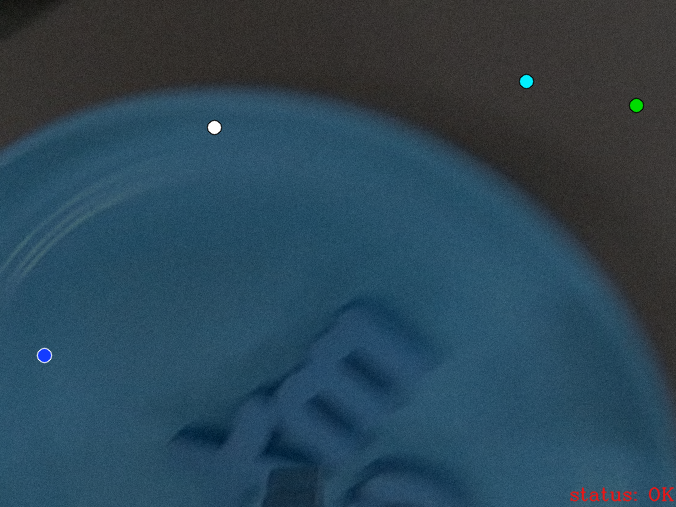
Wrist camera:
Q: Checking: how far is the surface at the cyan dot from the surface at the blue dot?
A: 5.3in
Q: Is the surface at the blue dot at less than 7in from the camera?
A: Nope
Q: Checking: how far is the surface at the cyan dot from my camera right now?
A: 8.2in
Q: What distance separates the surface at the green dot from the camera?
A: 8.1in
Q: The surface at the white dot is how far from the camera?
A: 8.3in
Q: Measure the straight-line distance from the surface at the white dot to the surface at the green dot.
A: 3.7in
